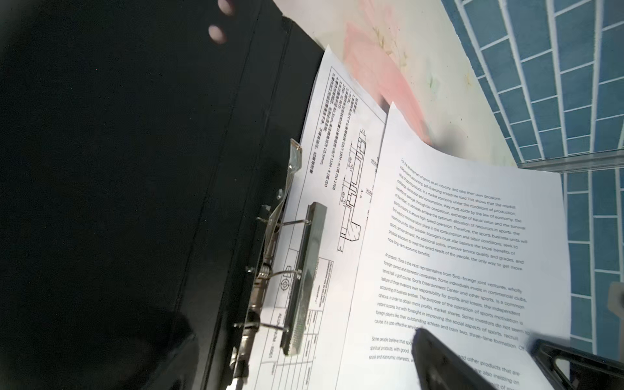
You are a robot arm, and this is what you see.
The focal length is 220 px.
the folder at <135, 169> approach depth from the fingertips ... 2.1 cm
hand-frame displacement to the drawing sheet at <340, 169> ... right by 2.8 cm, up by 4.2 cm and forward by 9.1 cm
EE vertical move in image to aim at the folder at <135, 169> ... up
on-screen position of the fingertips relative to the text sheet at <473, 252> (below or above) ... below
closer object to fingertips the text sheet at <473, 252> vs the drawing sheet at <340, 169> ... the drawing sheet
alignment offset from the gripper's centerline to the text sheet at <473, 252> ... right by 16.6 cm and down by 3.9 cm
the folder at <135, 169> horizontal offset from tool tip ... left by 6.4 cm
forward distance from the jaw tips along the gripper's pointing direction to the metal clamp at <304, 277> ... 2.3 cm
